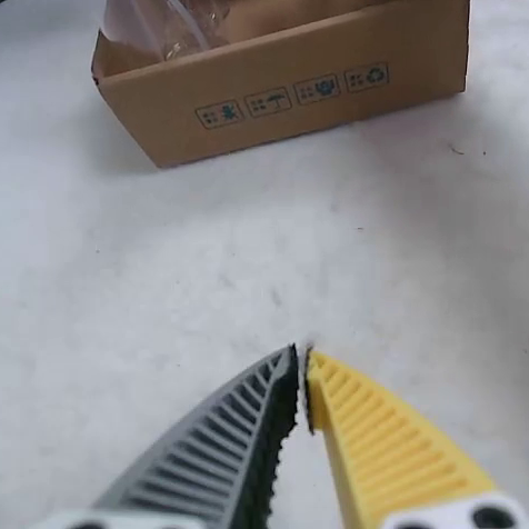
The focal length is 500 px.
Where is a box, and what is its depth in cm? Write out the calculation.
Pixel: (287, 75)
Endpoints: (93, 81), (465, 81)
Size in pixels = 465 − 93 = 372 px
Real size ≈ 17.9 cm
Depth = focal length × real size ÷ size in pixels = 500 × 17.9 ÷ 372 = 24.1 cm
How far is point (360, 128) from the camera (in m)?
0.265
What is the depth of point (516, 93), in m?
0.249
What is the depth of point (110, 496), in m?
0.081
